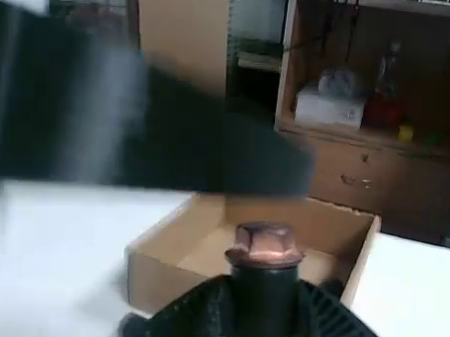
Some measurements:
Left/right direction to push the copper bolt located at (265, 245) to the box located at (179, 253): left.
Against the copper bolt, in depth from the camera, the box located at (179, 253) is farther.
